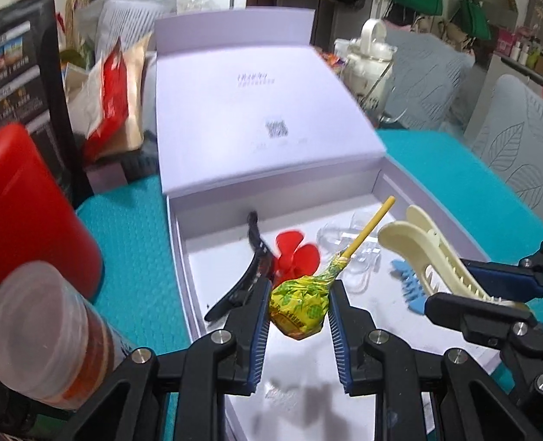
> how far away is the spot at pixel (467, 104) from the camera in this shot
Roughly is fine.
Its depth is about 1369 millimetres.
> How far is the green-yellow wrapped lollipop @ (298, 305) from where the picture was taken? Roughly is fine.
Around 100 millimetres.
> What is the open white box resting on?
It is resting on a teal surface.
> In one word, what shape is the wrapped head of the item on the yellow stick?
Round
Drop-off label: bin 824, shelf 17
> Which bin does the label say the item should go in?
Bin 824
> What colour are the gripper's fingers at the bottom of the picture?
The gripper's fingers are black.
